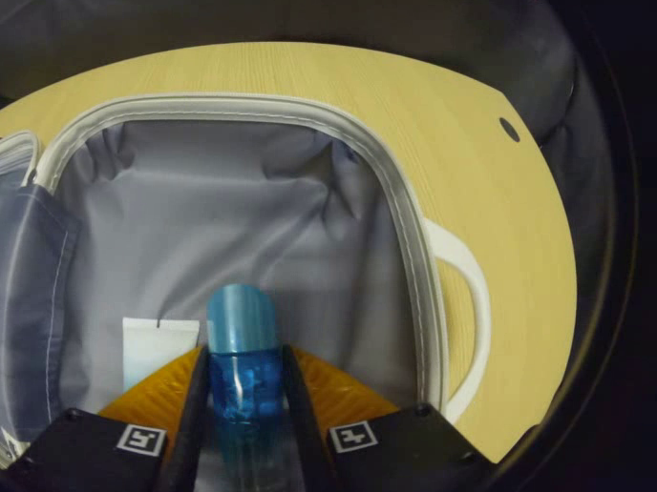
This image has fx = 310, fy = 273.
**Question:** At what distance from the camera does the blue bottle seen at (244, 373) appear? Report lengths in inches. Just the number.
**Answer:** 4.6

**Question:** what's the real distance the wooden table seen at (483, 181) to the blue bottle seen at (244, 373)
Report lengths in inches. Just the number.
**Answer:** 10.8

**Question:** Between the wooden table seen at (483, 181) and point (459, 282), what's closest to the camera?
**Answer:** point (459, 282)

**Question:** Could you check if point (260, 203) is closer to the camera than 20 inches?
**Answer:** Yes.

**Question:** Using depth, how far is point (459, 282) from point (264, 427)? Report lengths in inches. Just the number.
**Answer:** 6.8

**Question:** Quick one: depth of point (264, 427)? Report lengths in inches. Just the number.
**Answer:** 4.1

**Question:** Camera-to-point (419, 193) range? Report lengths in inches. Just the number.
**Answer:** 9.5

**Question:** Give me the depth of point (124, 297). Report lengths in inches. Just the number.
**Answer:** 6.5

